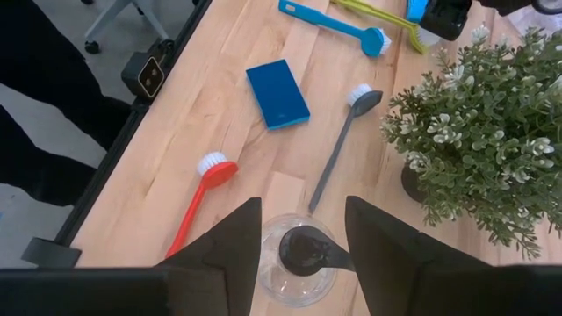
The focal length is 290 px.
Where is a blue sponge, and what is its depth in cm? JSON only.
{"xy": [285, 112], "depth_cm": 39.9}
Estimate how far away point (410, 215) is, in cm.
36.1
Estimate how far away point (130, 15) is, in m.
1.594
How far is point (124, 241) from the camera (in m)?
0.334
